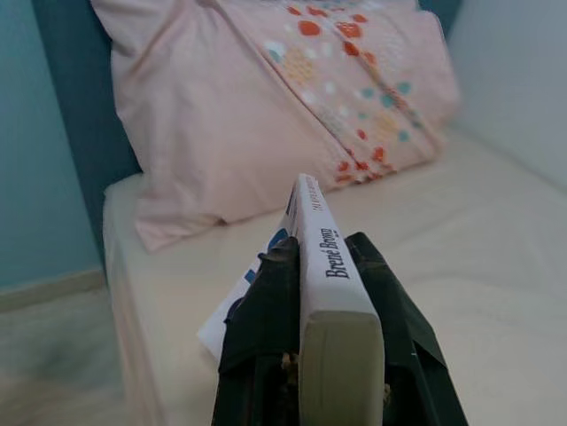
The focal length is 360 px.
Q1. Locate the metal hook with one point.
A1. Not in frame.

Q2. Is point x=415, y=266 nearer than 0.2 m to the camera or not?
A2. No.

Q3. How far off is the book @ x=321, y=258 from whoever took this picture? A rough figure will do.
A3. Approximately 0.08 m.

